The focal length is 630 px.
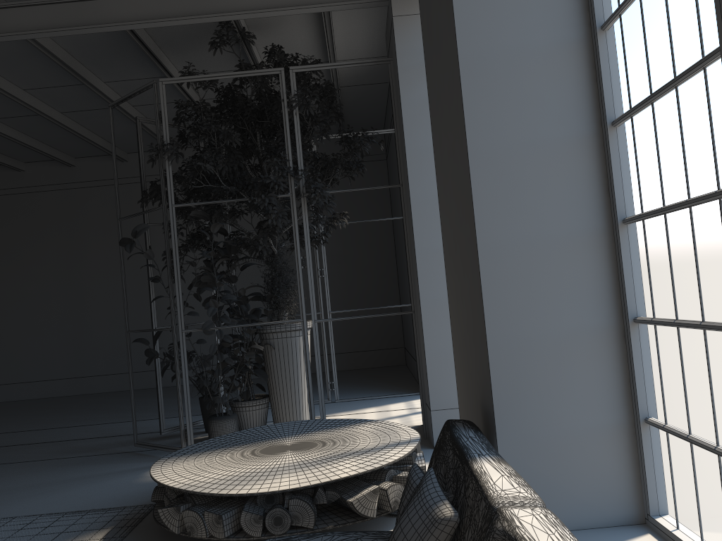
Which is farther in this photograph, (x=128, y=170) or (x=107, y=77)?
(x=128, y=170)

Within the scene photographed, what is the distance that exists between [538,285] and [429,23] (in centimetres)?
153

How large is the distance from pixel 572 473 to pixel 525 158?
48.5 inches

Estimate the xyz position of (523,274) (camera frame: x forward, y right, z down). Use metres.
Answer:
(2.44, 0.63, 0.02)

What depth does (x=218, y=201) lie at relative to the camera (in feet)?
18.3

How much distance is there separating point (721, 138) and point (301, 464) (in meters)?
2.69

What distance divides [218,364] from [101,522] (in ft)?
7.69

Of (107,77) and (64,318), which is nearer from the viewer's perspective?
(107,77)

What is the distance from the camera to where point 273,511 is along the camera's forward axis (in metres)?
3.15

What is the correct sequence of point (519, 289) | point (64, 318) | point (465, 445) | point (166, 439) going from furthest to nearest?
point (64, 318) → point (166, 439) → point (519, 289) → point (465, 445)

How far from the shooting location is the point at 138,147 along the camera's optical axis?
21.6ft

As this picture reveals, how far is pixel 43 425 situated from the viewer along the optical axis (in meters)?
8.16

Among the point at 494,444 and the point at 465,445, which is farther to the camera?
the point at 494,444

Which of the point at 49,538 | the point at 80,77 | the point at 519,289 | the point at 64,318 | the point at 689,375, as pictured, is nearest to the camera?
the point at 689,375

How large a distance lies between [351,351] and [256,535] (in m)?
8.21

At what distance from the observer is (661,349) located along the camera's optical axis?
2212mm

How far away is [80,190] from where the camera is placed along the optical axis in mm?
11478

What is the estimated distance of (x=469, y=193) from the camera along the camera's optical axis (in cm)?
251

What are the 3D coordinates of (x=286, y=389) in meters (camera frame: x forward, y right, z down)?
(6.23, -0.74, 1.19)

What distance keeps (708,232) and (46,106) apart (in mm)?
8854

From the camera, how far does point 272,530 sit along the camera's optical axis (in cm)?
314

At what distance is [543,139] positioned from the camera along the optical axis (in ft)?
8.07

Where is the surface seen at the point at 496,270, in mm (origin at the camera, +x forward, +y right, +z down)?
(2437, 529, 1)
